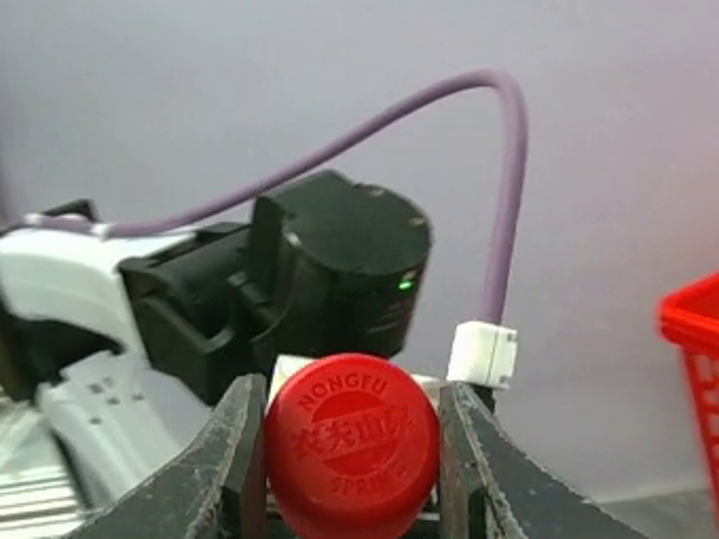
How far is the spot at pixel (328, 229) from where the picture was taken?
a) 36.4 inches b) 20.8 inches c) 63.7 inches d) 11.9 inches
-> d
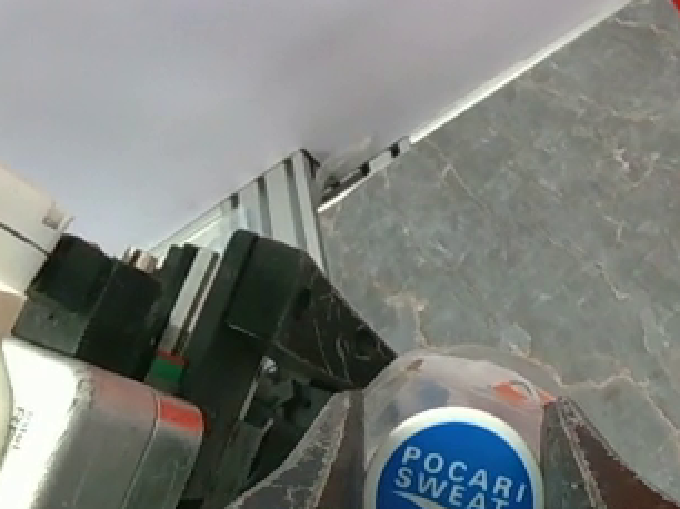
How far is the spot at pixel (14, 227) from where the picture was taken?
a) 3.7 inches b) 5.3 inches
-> b
